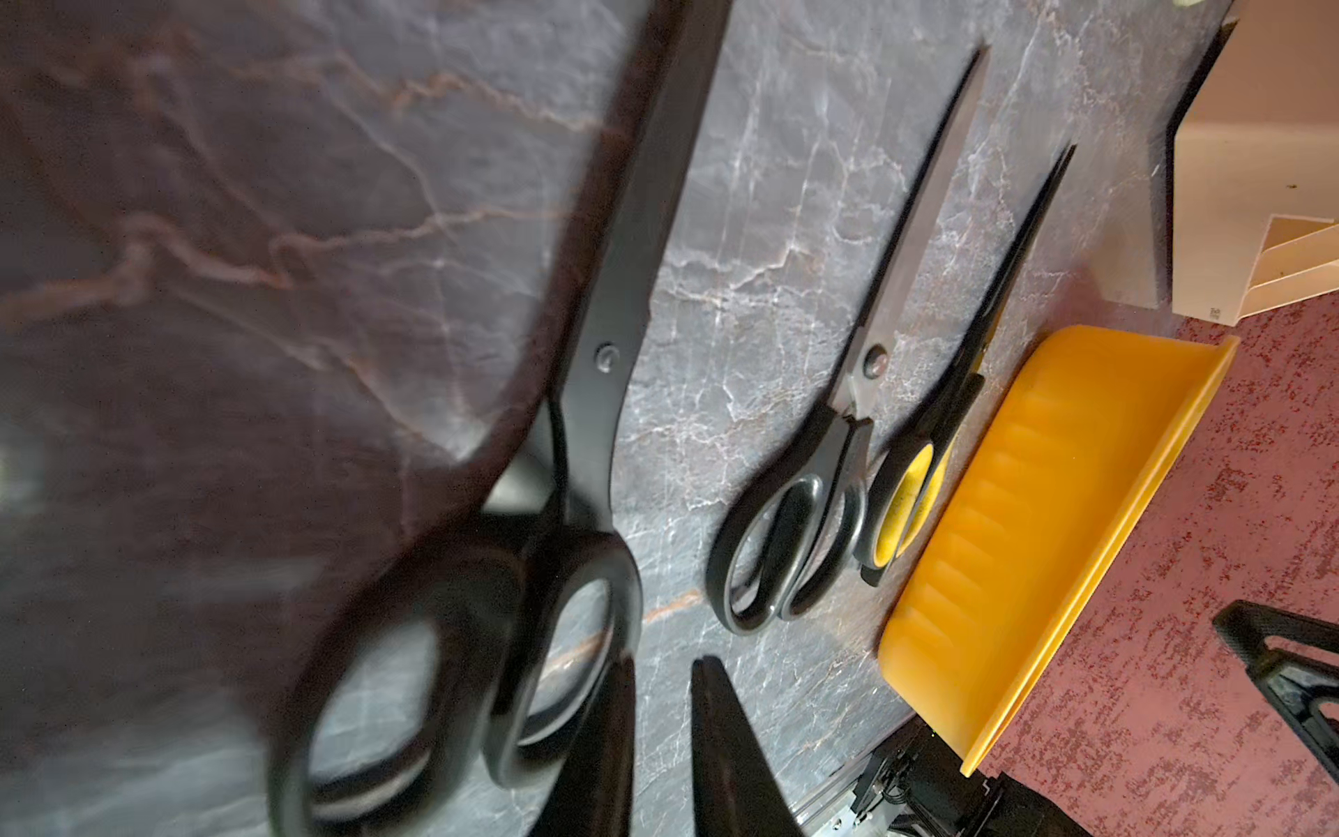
- If the robot picked up the scissors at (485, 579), which horizontal direction would it need to carry it to reach the yellow storage box at (1109, 396)?
= right
- With the scissors as the destination, does the yellow storage box at (1109, 396) travel closer to the camera or farther from the camera?
= closer
- To head to the scissors, should the yellow storage box at (1109, 396) move down or up in the image?
= down
